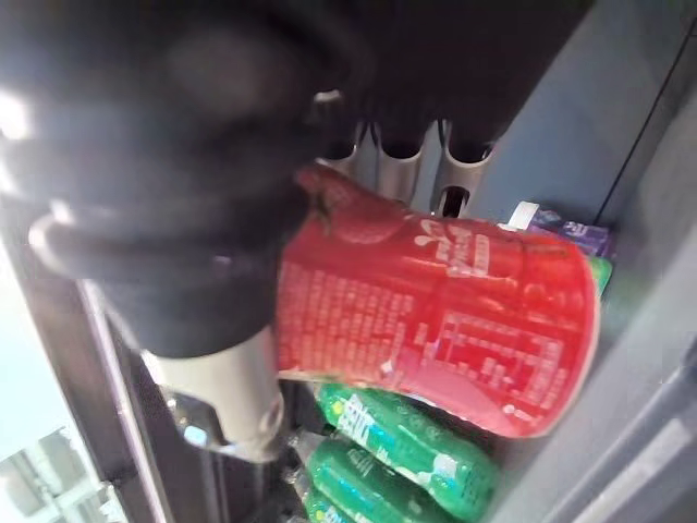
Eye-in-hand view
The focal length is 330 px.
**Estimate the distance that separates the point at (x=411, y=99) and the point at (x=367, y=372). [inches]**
2.5 inches

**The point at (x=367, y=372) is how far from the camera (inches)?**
3.2 inches

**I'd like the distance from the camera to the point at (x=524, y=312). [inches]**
2.9 inches

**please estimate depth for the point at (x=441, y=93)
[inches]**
2.8 inches

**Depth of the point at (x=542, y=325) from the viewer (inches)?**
2.9 inches

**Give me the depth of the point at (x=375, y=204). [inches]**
3.3 inches

